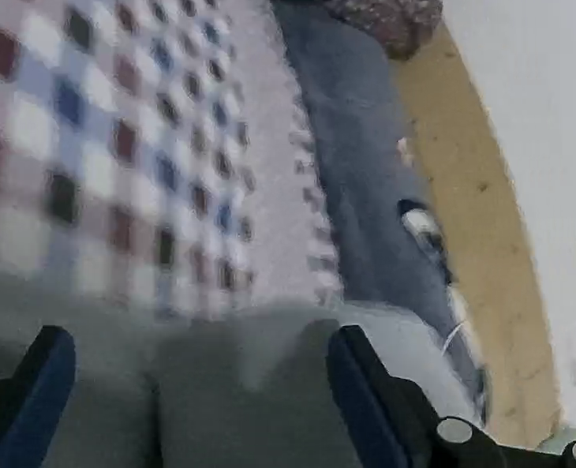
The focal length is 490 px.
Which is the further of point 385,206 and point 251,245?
point 385,206

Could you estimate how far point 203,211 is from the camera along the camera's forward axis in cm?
33.6

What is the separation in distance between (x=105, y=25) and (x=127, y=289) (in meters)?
0.154

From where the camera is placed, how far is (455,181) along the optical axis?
1.085 metres

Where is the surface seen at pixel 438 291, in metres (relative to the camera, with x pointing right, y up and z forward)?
(0.248, -0.095, 0.759)

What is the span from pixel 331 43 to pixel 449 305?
0.550 m

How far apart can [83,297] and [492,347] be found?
3.245 ft

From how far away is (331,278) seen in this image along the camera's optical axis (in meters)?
0.711

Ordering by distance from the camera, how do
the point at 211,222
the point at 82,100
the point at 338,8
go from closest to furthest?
the point at 82,100
the point at 211,222
the point at 338,8

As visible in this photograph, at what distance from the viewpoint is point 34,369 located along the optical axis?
0.286ft

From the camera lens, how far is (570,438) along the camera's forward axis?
85.7cm

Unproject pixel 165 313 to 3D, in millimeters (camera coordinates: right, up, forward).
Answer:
(-65, -44, 252)

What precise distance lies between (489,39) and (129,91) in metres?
1.217

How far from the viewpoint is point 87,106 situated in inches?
8.55

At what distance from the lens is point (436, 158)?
1110 mm

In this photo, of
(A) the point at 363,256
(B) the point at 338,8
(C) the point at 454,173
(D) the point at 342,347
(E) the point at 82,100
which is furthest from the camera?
(C) the point at 454,173

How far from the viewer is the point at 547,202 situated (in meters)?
1.049

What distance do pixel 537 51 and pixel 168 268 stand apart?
49.50 inches

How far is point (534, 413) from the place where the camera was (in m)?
0.919

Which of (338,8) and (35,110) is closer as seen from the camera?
(35,110)

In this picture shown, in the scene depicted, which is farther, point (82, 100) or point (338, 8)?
point (338, 8)

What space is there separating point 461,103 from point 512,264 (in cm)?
40.9

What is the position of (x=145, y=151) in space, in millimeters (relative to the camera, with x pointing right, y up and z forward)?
(-82, 48, 267)
